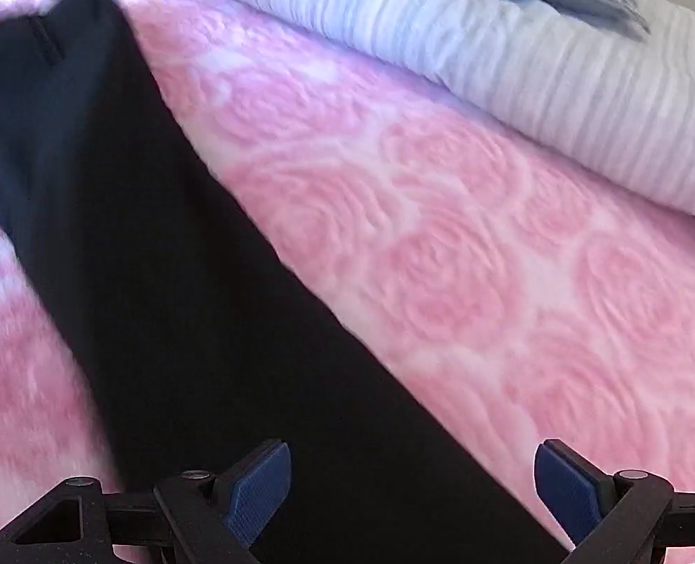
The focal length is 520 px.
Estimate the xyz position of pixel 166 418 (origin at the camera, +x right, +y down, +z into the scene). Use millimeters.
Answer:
(-90, 66, 240)

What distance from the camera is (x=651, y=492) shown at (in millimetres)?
77

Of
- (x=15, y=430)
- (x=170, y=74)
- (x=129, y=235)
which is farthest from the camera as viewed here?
(x=170, y=74)

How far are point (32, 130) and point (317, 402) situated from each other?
0.303 m

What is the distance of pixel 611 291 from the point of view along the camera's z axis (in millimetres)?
358

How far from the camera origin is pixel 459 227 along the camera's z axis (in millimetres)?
365

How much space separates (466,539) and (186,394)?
156mm

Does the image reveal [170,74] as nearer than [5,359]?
No

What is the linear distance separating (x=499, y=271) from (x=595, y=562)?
0.302 m

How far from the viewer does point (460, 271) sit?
0.340 metres

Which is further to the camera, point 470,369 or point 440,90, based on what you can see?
point 440,90

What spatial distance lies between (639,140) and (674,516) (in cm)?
38.1

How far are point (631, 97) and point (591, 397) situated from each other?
0.242 m

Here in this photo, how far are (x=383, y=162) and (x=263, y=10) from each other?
25.6 centimetres

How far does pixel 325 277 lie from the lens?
12.46 inches

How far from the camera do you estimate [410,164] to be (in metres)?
0.394

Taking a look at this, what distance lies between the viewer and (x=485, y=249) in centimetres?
35.6

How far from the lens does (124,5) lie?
51.0cm

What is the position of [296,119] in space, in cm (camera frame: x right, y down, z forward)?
(-4.2, -12.9, 40.3)

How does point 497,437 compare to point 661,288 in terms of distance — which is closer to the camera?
point 497,437

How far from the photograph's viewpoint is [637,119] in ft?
1.184

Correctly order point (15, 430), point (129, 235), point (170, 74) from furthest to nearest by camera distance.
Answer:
point (170, 74), point (129, 235), point (15, 430)

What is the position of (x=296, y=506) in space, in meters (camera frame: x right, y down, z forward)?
(-0.025, 0.103, 0.226)
